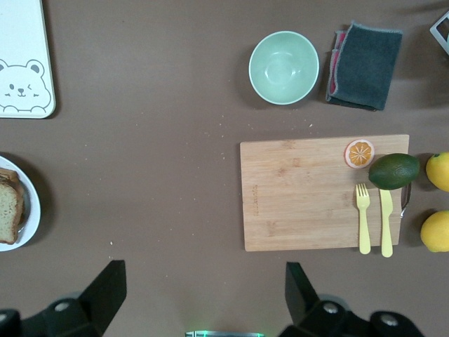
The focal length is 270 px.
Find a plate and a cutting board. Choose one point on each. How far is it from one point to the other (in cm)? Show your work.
Plate: pixel (31, 210), depth ≈ 56.9 cm
Cutting board: pixel (308, 193), depth ≈ 55.4 cm
Offset in the image plane ≈ 58.0 cm
Depth offset = 56.9 − 55.4 = 1.5 cm
Total distance = √(offset in the image plane² + depth offset²) = √(58.0² + 1.5²) = 58.0 cm
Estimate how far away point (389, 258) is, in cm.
59.8
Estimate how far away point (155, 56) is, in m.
0.517
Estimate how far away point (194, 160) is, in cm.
56.1
